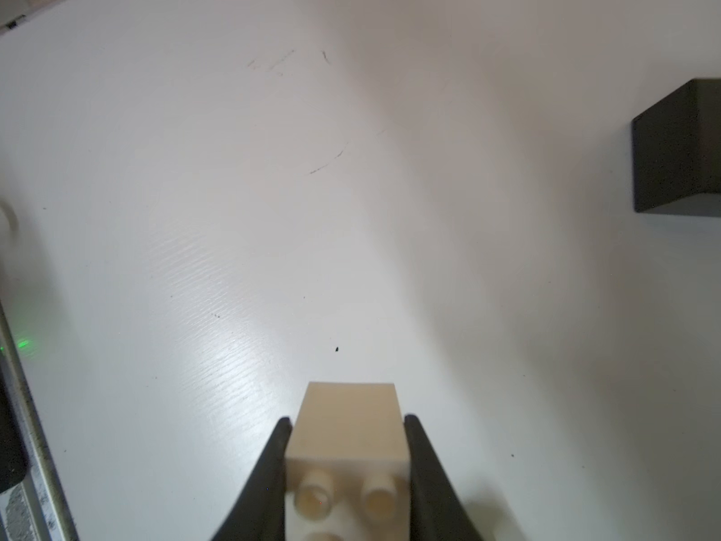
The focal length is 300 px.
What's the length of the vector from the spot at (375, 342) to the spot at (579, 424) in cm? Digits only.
14.4
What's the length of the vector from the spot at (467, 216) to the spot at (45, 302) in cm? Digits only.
32.3
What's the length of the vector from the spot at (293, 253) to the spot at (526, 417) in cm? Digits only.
19.2
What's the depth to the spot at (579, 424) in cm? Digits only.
21.6
